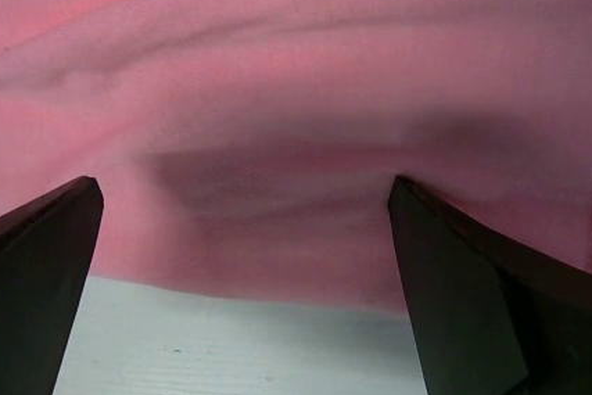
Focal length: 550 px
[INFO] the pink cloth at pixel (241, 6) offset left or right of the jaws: Left by 0.1 cm
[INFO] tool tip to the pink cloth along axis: 3.6 cm
